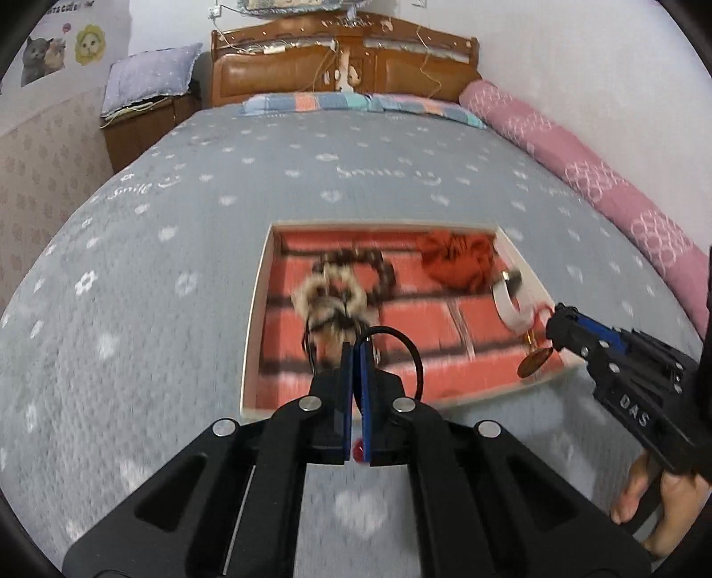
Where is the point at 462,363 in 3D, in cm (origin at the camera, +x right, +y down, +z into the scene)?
(10.2, 7.7, 24.4)

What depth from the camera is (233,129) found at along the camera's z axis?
0.84 meters

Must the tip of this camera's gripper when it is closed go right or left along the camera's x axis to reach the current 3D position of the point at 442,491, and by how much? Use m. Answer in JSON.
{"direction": "right", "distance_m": 0.019}

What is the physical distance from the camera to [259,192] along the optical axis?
46.6 centimetres

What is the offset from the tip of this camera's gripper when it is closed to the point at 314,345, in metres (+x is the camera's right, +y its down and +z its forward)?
(-0.035, 0.017, 0.095)

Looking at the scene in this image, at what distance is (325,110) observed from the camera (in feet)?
3.62

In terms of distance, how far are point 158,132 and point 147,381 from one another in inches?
64.09

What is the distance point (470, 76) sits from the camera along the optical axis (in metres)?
1.34

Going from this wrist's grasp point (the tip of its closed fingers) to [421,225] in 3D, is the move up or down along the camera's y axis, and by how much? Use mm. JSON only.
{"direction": "up", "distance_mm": 113}

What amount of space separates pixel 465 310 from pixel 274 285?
21.6cm

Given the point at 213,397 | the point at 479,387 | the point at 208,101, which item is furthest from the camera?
the point at 208,101

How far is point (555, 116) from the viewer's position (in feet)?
2.97

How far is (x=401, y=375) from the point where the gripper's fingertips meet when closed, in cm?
12.0

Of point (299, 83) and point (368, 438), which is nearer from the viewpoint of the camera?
point (368, 438)

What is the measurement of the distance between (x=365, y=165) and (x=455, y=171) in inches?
9.31

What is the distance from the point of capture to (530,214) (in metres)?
0.50

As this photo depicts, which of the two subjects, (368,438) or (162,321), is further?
(162,321)

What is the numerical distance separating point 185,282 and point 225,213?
6.41 inches

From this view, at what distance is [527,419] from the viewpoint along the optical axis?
20.2cm

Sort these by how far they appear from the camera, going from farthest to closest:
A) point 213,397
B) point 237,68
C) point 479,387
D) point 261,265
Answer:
point 237,68, point 261,265, point 479,387, point 213,397

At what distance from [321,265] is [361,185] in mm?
263

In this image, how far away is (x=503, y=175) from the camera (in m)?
0.67

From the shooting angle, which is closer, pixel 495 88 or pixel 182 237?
pixel 182 237

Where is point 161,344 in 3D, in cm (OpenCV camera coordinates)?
(-20.0, 6.3, 22.6)

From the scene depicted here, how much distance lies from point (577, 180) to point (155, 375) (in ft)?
3.95

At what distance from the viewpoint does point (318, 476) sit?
0.17 meters

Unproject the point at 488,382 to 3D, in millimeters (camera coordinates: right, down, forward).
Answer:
(126, 94, 230)
